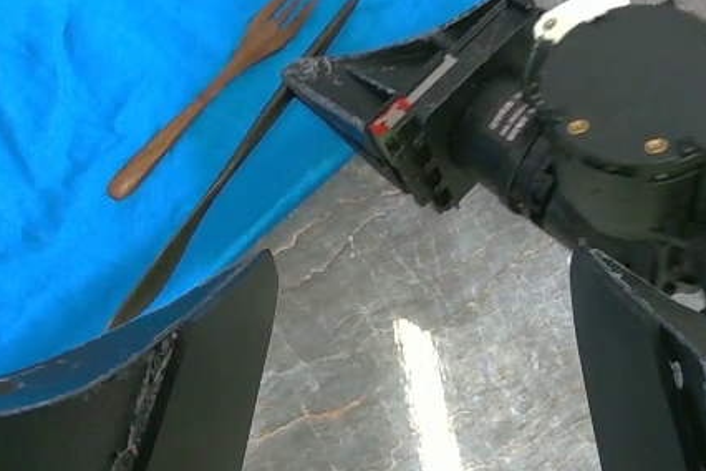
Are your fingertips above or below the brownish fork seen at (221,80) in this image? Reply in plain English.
In the image, the fingertips are below the brownish fork seen at (221,80).
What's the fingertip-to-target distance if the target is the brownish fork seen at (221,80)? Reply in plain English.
Straight-line range from the fingertips to the brownish fork seen at (221,80): 25.4 centimeters.
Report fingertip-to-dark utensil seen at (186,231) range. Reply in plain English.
Straight-line range from the fingertips to the dark utensil seen at (186,231): 23.3 centimeters.
